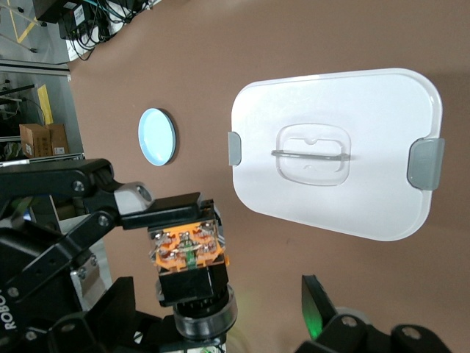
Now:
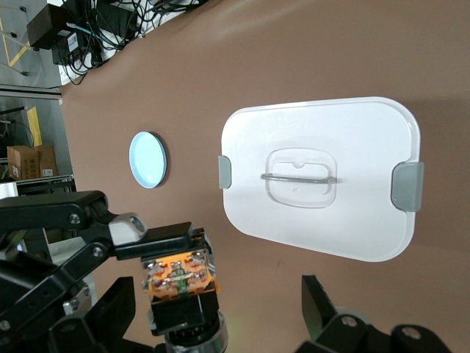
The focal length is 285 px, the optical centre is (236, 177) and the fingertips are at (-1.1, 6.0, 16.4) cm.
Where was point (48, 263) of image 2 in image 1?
[55, 233]
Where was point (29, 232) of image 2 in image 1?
[34, 200]
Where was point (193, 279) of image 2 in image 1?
[202, 251]
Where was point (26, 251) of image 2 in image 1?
[35, 221]
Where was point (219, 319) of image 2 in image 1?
[229, 292]
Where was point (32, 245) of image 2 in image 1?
[43, 218]
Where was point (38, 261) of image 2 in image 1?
[45, 230]
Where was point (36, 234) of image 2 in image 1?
[47, 208]
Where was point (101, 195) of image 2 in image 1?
[106, 164]
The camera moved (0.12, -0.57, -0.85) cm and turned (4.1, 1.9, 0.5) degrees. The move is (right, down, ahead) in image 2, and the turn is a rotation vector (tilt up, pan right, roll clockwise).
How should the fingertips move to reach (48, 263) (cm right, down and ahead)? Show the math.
Same point in image 1: (55, 233)
Lens distortion: small
Corrected for the turn = (55, 233) rotated by (-4.1, -1.9, -0.5) degrees = (39, 258)
Disparity in x = 39 - 48 = -9 px, too small to triangulate
Depth by eye: about 14.5 cm
Right of the camera = (x - centre x) * depth / focal length = (48 - 236) * 14.5 / 285 = -9.6 cm
Down from the camera = (y - centre y) * depth / focal length = (263 - 177) * 14.5 / 285 = 4.4 cm
From the fingertips = (right, down, depth) - fingertips = (-9.6, 4.4, 14.5) - (-1.1, 6.0, 16.4) = (-8.5, -1.6, -1.9) cm
Would the fingertips close on that exact spot? no
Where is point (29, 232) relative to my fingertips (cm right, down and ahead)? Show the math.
Same point in image 1: (34, 200)
Lens distortion: small, but there's too little parallax to triangulate reliably
Depth by eye: about 15.1 cm
Right of the camera: about -11.1 cm
Down from the camera: about 3.0 cm
From the fingertips = (right, down, depth) - fingertips = (-11.1, 3.0, 15.1) - (-1.1, 6.0, 16.4) = (-10.0, -3.0, -1.3) cm
Would the fingertips close on that exact spot? no
